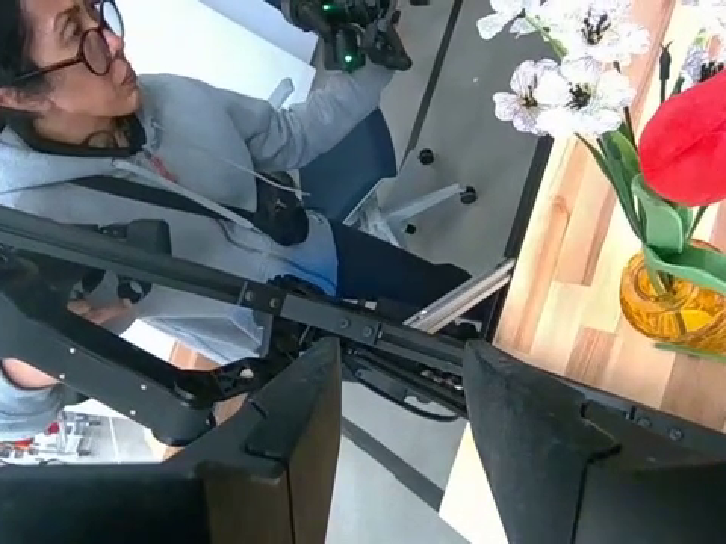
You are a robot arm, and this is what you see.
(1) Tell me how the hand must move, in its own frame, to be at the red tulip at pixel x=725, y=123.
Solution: 2.9 inches to the right; 1.9 inches up; 0.9 inches forward
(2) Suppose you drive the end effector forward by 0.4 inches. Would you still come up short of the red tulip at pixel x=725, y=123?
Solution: Yes
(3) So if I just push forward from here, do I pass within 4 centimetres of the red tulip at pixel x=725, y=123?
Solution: No
